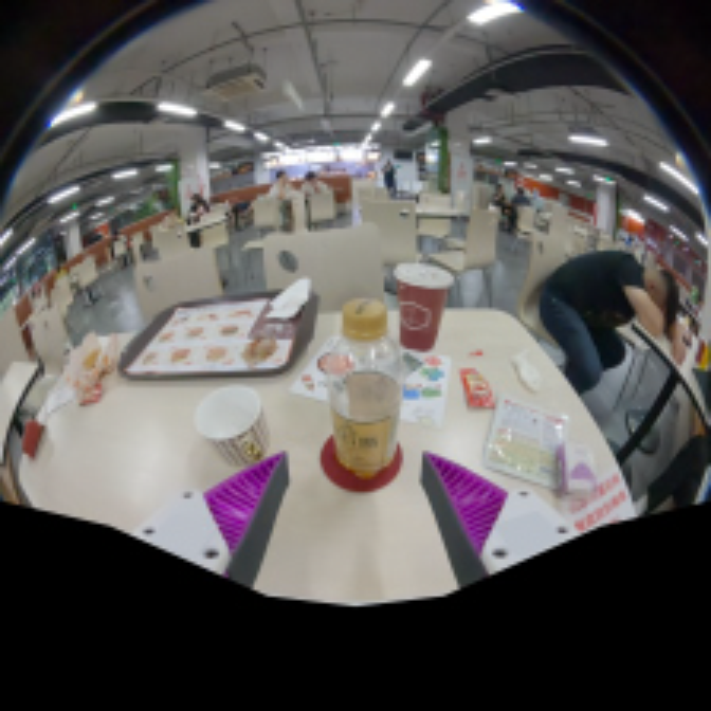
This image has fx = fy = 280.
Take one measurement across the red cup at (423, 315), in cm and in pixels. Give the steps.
True size ≈ 13.6 cm
Opposite edges: (423, 265), (423, 350)
Size in pixels = 350 - 265 = 85 px
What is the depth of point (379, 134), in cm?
560.2
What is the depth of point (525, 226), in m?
3.455
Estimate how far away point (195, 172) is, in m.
4.738
